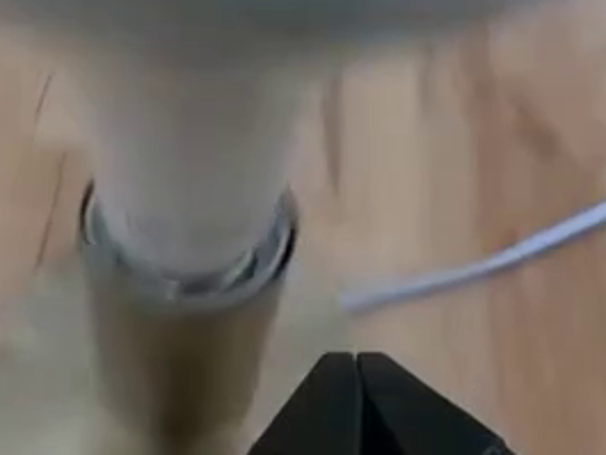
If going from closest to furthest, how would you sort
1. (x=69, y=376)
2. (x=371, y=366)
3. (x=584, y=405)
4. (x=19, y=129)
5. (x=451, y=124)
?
(x=371, y=366) < (x=69, y=376) < (x=584, y=405) < (x=19, y=129) < (x=451, y=124)

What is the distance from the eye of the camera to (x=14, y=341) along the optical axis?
0.648 ft

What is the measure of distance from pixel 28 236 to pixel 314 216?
89 millimetres

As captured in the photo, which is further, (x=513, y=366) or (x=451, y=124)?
(x=451, y=124)

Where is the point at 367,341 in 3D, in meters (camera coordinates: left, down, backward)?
(-0.019, 0.034, -0.218)

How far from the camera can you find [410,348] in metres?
0.219

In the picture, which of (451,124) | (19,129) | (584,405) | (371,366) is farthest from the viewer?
(451,124)

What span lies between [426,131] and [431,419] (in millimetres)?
207

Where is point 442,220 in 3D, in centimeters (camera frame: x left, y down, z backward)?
(-4.7, -0.2, -25.2)

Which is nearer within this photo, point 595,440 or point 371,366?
point 371,366

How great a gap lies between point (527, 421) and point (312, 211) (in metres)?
0.093

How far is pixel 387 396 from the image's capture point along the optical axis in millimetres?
88

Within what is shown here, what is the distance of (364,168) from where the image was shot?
261mm

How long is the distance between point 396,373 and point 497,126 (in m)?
0.207

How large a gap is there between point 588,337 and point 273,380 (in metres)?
0.102

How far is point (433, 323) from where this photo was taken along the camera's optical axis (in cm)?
22.5

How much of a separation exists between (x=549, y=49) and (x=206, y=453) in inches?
9.16

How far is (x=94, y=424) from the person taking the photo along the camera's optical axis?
0.186m

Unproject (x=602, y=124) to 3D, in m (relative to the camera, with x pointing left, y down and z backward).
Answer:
(-0.118, -0.041, -0.295)

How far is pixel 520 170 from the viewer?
273 millimetres

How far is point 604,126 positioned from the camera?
0.295m

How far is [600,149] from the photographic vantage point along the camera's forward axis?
0.286 m

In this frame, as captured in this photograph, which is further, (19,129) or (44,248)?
(19,129)
